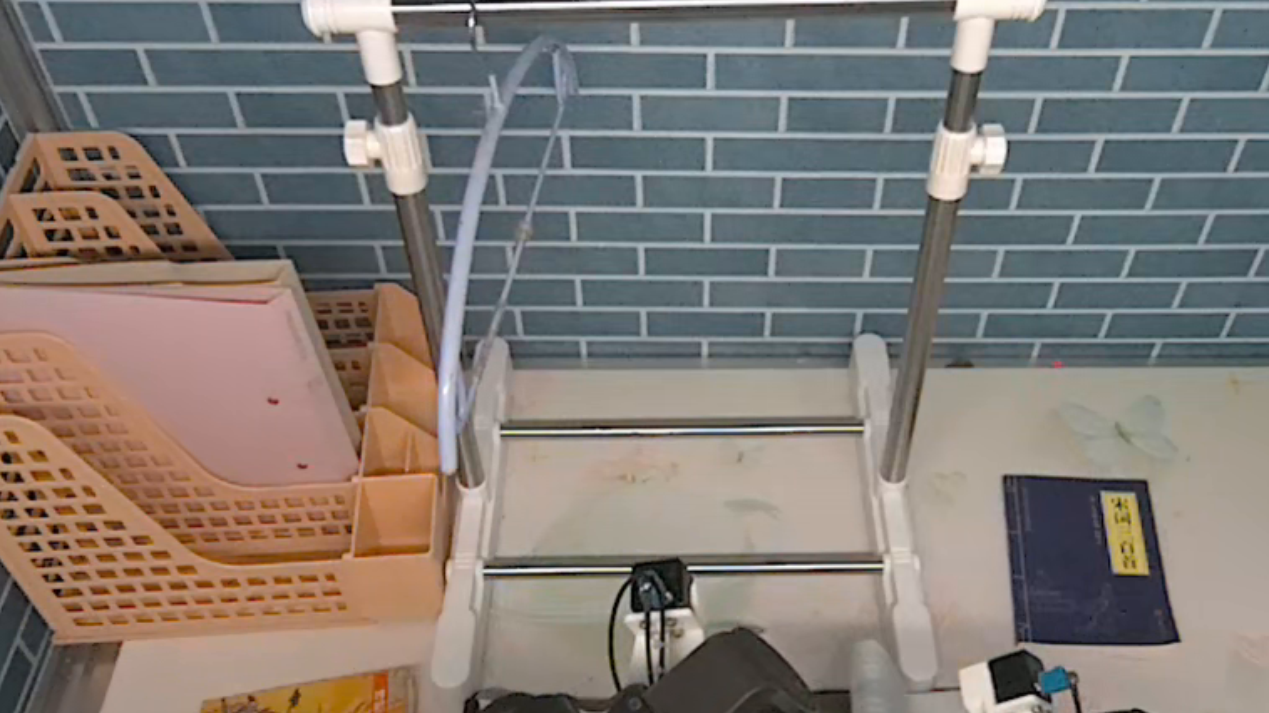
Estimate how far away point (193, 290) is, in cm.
85.4
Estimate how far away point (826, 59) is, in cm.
101.1
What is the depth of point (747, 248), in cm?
115.9
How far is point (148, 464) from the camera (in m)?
0.983
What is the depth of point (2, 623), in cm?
99.9
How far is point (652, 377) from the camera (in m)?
1.243
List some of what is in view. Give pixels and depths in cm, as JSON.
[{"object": "pink folder", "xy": [233, 385], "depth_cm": 92.0}, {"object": "dark blue book", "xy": [1089, 558], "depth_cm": 108.6}, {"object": "orange plastic file organizer", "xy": [99, 529], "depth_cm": 91.7}]
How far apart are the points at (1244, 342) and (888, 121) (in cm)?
47.5
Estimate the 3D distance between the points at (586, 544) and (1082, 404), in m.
0.510
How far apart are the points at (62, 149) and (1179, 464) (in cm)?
103.5
